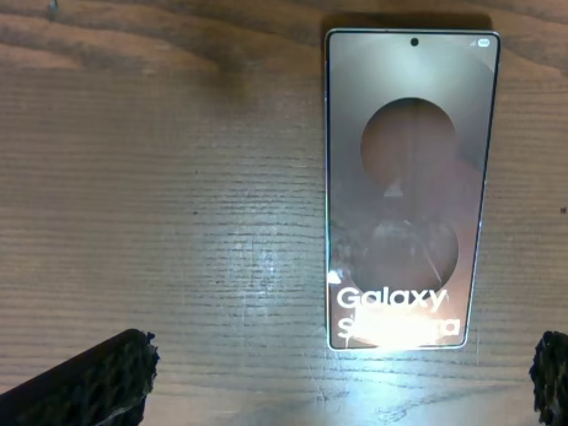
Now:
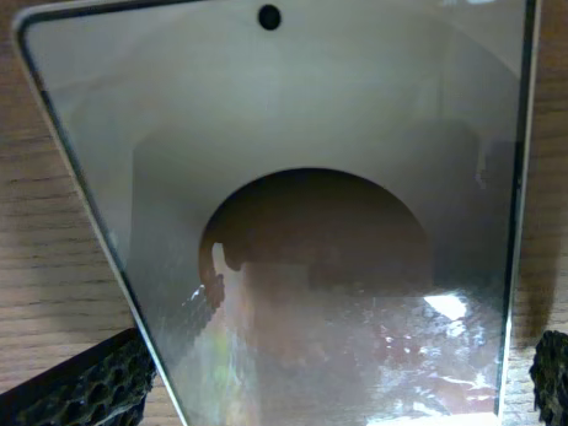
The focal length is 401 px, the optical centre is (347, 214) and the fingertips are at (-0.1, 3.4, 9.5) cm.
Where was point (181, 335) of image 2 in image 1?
[342, 169]
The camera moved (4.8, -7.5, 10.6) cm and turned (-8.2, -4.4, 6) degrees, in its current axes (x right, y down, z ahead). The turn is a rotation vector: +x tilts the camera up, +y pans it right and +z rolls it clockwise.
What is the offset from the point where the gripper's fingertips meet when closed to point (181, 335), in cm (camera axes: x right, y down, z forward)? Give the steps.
Match in image 1: (342, 169)
Lens distortion: small
Corrected for the turn = (342, 169) rotated by (8.2, 4.4, -6) degrees = (365, 109)
Disparity in y = 109 - 335 = -226 px
Pixels from centre = 109 - 214 = -105 px
Depth = (focal length × move down - pixels from centre × move ahead) / disparity = (401 × (-7.5) - (-105) × 10.6) / (-226) = (-3007.5 - (-1113)) / (-226) = -1894.5 / (-226) = 8.4 cm
Right of the camera = (x - centre x) × depth / focal length = (181 - 347) × 8.4 / 401 = -3.5 cm
Down from the camera = (y - centre y) × depth / focal length = (335 - 214) × 8.4 / 401 = 2.5 cm
Offset = (right, down, depth) - fingertips = (-3.5, 2.5, 8.4) - (-0.1, 3.4, 9.5) = (-3.4, -0.9, -1.1) cm
Would the fingertips close on that exact spot? maybe
